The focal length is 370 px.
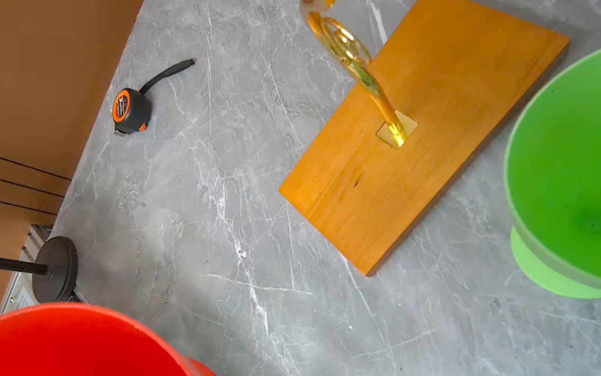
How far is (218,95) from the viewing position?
48.2 cm

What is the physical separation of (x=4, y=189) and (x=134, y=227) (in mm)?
299

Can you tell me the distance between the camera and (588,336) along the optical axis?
273mm

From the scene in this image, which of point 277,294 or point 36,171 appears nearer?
point 277,294

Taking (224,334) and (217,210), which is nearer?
(224,334)

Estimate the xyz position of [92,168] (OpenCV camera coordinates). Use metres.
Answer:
(-0.351, -0.032, 0.577)

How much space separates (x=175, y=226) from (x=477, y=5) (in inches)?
14.59

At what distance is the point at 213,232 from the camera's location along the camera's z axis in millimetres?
432

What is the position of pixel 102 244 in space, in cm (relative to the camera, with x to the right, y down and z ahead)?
(-30.7, 8.1, 52.2)

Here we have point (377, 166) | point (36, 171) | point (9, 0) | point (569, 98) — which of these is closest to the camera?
point (569, 98)

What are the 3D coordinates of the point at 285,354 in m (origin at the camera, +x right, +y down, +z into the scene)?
(-0.017, 0.155, 0.355)

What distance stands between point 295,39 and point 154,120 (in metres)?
0.233

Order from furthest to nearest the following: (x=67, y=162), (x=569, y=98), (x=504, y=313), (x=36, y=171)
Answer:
(x=67, y=162)
(x=36, y=171)
(x=504, y=313)
(x=569, y=98)

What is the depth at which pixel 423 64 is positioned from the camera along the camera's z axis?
1.147 ft

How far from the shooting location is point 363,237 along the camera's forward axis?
1.088 ft

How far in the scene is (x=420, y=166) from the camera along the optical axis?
327mm

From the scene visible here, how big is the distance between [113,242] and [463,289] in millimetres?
453

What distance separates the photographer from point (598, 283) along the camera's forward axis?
14.6cm

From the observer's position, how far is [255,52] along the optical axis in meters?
0.471

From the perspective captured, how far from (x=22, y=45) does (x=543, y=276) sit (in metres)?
0.710

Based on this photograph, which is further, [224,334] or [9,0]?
[9,0]

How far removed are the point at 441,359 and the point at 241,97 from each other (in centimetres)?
33.7

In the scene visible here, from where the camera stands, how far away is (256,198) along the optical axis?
416 millimetres
